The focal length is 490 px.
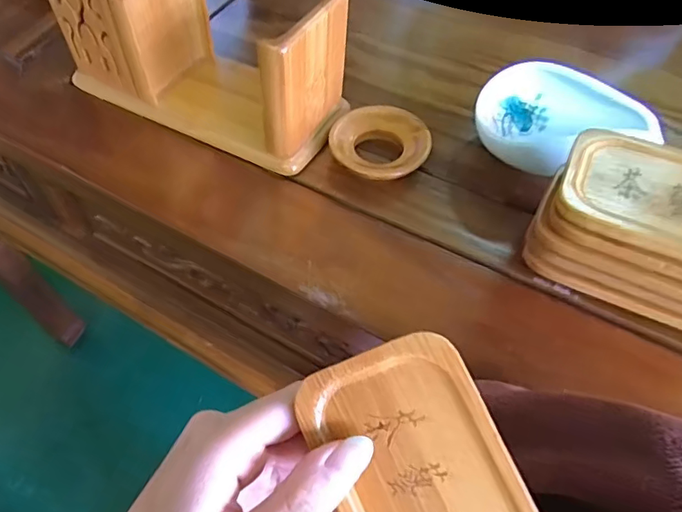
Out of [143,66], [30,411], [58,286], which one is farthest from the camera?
[30,411]

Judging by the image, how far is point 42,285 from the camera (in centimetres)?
95.8

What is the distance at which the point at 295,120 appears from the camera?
284 mm

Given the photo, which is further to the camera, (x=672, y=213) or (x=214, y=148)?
(x=214, y=148)

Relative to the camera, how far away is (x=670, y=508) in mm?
160

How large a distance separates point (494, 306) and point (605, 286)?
0.152ft

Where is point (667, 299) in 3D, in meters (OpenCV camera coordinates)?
(0.136, 0.019, 0.236)

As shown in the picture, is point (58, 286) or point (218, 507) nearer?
point (218, 507)

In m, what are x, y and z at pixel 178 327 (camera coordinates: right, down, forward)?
(-0.148, 0.065, 0.423)

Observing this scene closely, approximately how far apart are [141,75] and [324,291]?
187 mm

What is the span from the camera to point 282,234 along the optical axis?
275mm

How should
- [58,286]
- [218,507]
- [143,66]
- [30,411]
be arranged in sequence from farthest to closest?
1. [30,411]
2. [58,286]
3. [143,66]
4. [218,507]

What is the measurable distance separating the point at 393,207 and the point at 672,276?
0.131 metres

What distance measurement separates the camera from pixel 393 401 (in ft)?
0.559

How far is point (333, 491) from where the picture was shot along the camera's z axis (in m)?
0.164

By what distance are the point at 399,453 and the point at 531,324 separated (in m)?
0.116

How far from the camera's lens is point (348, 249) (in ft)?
0.897

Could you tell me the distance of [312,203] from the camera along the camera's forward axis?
0.291m

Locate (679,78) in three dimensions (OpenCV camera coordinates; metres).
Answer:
(0.225, -0.120, 0.383)

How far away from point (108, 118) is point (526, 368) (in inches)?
12.23

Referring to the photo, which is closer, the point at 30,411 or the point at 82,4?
the point at 82,4

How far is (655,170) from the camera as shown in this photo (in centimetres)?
24.0

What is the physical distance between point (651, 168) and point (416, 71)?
167 millimetres
